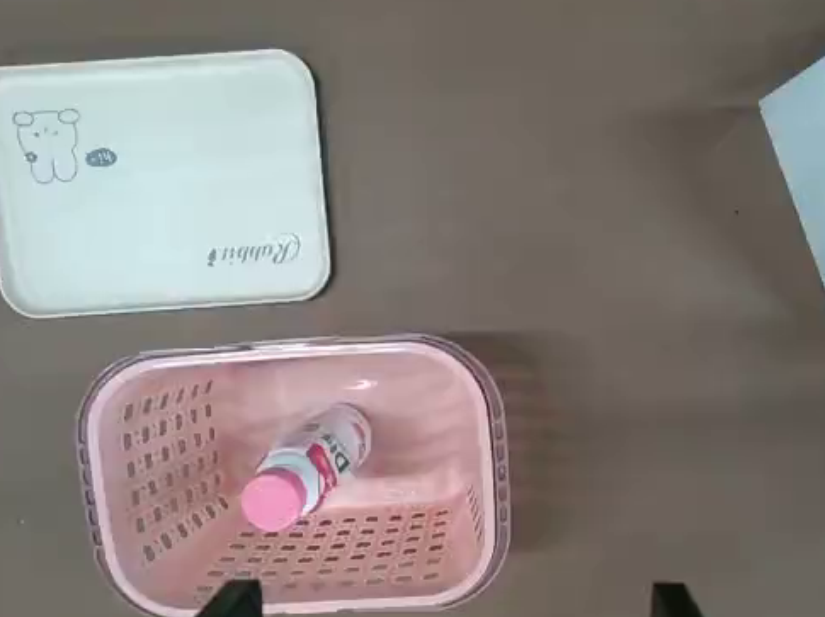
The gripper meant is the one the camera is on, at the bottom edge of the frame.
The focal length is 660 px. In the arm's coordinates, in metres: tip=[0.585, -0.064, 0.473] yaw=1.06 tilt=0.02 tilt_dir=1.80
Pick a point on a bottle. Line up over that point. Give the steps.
Bottle: at (320, 452)
Where the gripper would land: (485, 403)
Offset right in the image ≈ -0.122 m
Offset up in the image ≈ -0.040 m
Image right, in the arm's axes = (cos(yaw), sin(yaw)) = (cos(1.06), sin(1.06)) = (0.489, 0.872)
Image up, in the arm's axes = (-sin(yaw), cos(yaw)) = (-0.872, 0.489)
Move = offset right × image right + offset up × image up = -0.122 × (0.489, 0.872) + (-0.040) × (-0.872, 0.489) = (-0.025, -0.126) m
Goal = tip + move = (0.585, -0.064) + (-0.025, -0.126) = (0.560, -0.190) m
Length of the move = √((-0.025)² + (-0.126)²) = 0.128 m
Lined up already (within 0.02 m)? 0.128 ≥ 0.02, so no
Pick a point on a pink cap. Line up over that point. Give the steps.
Pink cap: at (273, 500)
Where the gripper would land: (485, 403)
Offset right in the image ≈ -0.140 m
Offset up in the image ≈ -0.060 m
Image right, in the arm's axes = (cos(yaw), sin(yaw)) = (cos(1.06), sin(1.06)) = (0.489, 0.872)
Image up, in the arm's axes = (-sin(yaw), cos(yaw)) = (-0.872, 0.489)
Move = offset right × image right + offset up × image up = -0.140 × (0.489, 0.872) + (-0.060) × (-0.872, 0.489) = (-0.016, -0.151) m
Goal = tip + move = (0.585, -0.064) + (-0.016, -0.151) = (0.569, -0.215) m
Length of the move = √((-0.016)² + (-0.151)²) = 0.152 m
Lined up already (within 0.02 m)? 0.152 ≥ 0.02, so no
